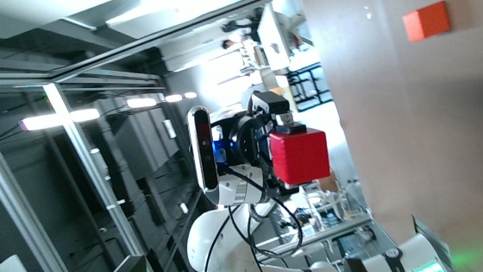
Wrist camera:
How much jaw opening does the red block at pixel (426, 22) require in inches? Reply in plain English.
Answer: 2 inches, roughly.
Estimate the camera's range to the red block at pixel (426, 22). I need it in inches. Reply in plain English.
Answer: Roughly 22 inches from the viewpoint.
